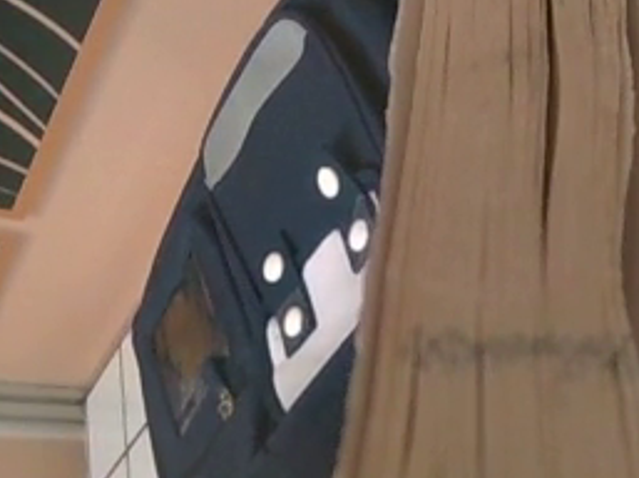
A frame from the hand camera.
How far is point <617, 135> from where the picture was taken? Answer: 6.5 centimeters
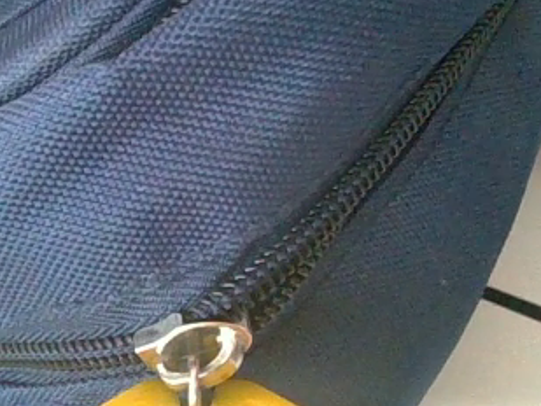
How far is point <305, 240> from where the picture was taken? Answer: 10.2 centimeters
